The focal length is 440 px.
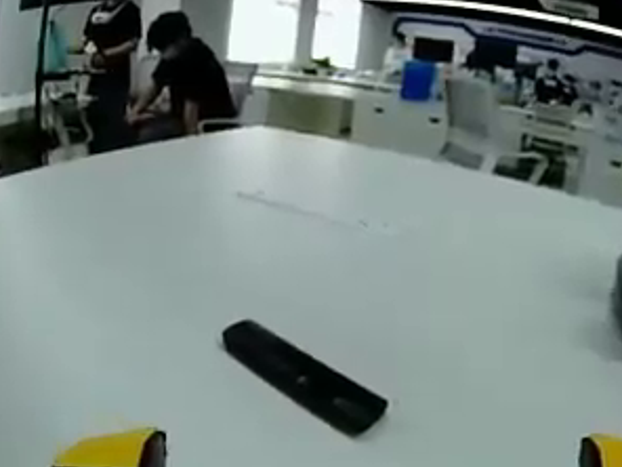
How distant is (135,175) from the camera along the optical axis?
80.8cm

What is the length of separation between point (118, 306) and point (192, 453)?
0.199m

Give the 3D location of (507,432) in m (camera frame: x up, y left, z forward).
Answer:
(-0.150, -0.141, 0.283)

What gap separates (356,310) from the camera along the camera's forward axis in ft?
1.440

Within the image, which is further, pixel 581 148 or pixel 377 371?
pixel 581 148

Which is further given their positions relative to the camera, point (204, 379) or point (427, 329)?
point (427, 329)

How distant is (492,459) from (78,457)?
271 mm

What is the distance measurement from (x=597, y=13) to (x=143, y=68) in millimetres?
5125

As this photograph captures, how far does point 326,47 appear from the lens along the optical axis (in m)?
5.352

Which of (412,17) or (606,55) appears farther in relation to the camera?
(412,17)

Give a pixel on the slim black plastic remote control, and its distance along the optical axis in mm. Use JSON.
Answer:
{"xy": [303, 379], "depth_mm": 318}

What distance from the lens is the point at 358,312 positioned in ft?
1.430

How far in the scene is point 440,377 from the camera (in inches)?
13.60

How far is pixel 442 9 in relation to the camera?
16.597ft

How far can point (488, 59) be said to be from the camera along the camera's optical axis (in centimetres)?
490.3

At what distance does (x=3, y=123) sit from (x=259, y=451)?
7.146ft

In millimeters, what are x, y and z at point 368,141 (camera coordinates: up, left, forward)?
(611, -380, 2908)

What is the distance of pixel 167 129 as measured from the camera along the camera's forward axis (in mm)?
2339
